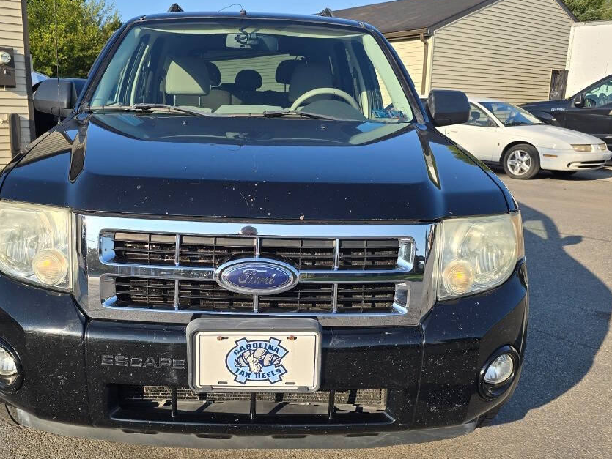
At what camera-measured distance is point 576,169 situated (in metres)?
11.7

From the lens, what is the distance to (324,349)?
198cm

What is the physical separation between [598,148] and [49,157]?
11407mm

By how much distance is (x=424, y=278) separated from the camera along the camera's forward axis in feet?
6.85

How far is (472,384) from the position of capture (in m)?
2.13

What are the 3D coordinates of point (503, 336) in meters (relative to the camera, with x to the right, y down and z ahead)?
(0.65, 0.36, 2.19)

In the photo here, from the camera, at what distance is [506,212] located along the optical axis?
2.29 meters

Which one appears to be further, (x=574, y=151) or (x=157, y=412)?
(x=574, y=151)

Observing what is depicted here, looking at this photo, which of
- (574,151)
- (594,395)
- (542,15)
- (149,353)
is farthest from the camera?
(542,15)

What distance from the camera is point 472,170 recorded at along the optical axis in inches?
97.7

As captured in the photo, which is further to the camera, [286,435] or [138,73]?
[138,73]

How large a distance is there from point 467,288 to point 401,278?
272mm

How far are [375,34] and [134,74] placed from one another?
141cm

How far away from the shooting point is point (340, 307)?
204cm

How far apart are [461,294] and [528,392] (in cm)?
137

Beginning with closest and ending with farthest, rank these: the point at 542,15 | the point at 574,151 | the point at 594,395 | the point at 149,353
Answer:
the point at 149,353 → the point at 594,395 → the point at 574,151 → the point at 542,15

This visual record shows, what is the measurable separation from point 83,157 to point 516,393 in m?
2.31

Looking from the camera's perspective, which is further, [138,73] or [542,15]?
[542,15]

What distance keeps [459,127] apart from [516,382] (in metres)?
11.2

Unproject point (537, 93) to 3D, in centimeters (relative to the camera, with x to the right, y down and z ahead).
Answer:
(878, -517, 2588)

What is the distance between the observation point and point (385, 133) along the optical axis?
283 cm

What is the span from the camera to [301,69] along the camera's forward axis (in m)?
3.50

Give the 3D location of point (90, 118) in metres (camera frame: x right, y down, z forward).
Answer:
(-0.97, -0.50, 2.88)
